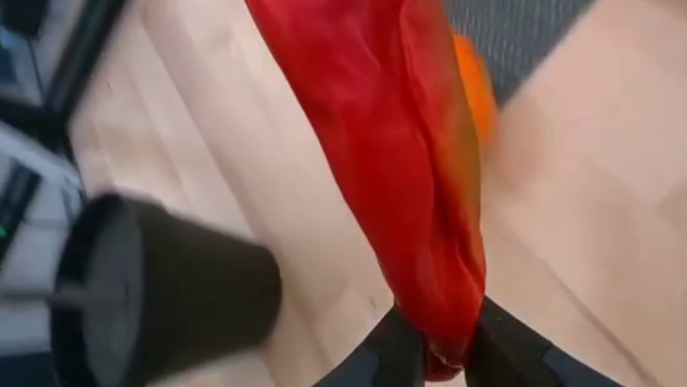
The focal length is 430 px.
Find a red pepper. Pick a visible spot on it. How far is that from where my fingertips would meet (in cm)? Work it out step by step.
Where the fingertips would meet: pixel (447, 306), depth: about 10.9 cm
Red pepper: pixel (361, 45), depth: about 6.6 cm
Forward = object depth - fingertip depth = 6.6 - 10.9 = -4.3 cm
Right of the fingertips: about -1.7 cm
Down from the fingertips: about -4.8 cm
Straight-line distance = sqrt(forward^2 + right^2 + down^2) = sqrt((-4.3)^2 + (-1.7)^2 + (-4.8)^2) = 6.7 cm
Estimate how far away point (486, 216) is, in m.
0.22
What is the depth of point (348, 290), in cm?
26.0
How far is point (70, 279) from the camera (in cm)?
27.0
